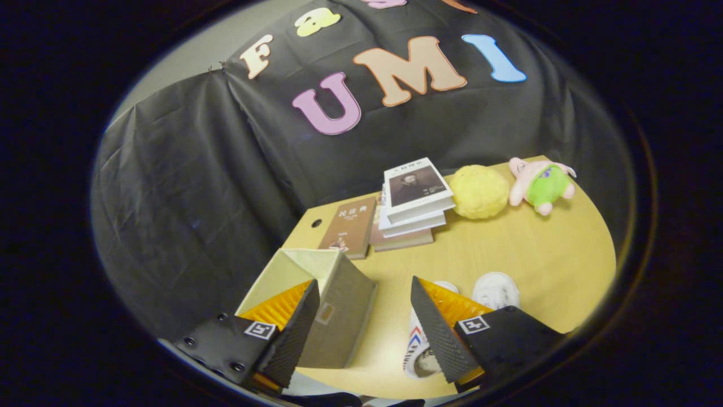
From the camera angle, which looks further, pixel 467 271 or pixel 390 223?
pixel 390 223

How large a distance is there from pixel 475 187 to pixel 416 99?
19.10 inches

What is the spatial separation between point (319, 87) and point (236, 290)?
1158 mm

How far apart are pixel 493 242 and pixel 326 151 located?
0.826 m

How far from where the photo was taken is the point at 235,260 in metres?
0.705

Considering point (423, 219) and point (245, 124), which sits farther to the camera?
point (245, 124)

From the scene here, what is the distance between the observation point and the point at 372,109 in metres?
0.671

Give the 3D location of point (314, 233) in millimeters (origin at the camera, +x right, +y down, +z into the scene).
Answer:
(-221, 109, 766)

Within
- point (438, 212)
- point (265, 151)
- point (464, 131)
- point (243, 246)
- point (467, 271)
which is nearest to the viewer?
point (467, 271)

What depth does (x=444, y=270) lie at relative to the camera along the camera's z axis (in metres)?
0.370

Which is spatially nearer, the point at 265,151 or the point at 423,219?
the point at 423,219

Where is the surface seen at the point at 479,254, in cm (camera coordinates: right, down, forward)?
(25.7, 11.4, 35.4)

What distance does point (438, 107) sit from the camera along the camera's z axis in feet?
1.912

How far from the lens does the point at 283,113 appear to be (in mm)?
761

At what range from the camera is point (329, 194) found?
40.88 inches

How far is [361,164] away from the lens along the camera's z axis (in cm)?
86.7

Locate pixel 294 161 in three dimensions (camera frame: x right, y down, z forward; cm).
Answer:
(-39.5, -31.0, 94.2)

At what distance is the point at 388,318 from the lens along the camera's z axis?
1.071 ft

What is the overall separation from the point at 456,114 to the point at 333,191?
76.3cm

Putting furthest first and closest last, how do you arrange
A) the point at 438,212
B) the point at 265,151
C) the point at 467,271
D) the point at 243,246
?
the point at 265,151
the point at 243,246
the point at 438,212
the point at 467,271

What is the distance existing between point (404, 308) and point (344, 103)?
85.9 cm

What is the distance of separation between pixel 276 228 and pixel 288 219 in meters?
0.091

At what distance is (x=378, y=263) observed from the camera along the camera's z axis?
18.65 inches
